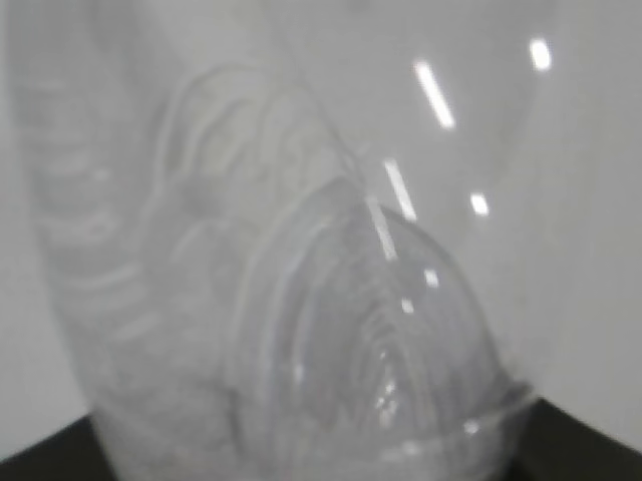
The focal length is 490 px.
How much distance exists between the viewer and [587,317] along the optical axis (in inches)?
12.76

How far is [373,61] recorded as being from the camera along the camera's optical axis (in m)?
0.335

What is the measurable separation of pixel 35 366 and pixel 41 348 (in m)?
0.012

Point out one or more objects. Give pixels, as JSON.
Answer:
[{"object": "bottle", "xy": [300, 281]}]

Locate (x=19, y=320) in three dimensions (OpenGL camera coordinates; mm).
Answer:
(-190, -62, -311)

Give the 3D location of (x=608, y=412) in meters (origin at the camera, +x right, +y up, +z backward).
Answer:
(0.183, -0.123, -0.319)

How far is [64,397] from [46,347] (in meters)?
0.035

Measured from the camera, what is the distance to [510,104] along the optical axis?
34.6 centimetres

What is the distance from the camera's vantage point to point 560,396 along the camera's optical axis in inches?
12.82

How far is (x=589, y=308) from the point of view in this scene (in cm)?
32.4

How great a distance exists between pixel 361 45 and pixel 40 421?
0.315 metres

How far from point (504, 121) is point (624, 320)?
5.96 inches

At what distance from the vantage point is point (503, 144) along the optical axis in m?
0.345

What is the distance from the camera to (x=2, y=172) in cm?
32.4

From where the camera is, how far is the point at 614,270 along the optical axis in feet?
1.052
